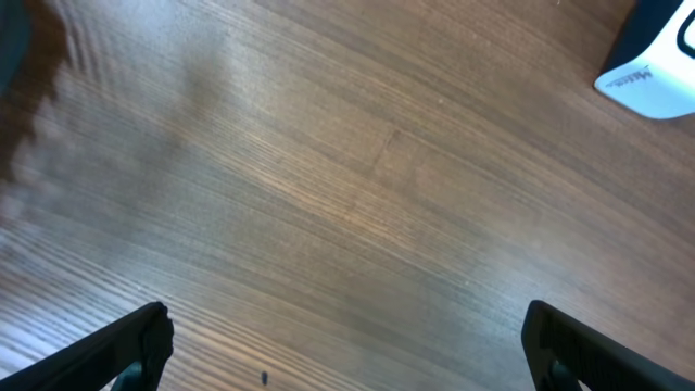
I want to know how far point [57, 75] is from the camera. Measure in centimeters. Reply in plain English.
The camera is 27.8 cm from point [57, 75].
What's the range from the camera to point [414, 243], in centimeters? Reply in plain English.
Around 32.9 cm.
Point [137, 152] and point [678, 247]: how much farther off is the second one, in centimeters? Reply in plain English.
7.8 cm.
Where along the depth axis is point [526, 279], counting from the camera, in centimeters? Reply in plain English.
Point [526, 279] sits about 34.8 cm away.
